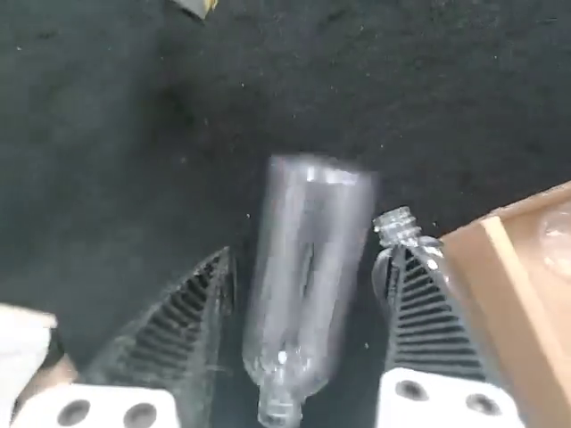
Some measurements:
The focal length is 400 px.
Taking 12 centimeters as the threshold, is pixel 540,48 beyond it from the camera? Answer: Yes.
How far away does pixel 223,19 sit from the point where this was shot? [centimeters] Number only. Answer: 22
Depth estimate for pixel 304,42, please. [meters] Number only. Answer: 0.22
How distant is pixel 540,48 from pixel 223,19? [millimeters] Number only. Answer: 181
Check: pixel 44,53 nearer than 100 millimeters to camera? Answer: No.
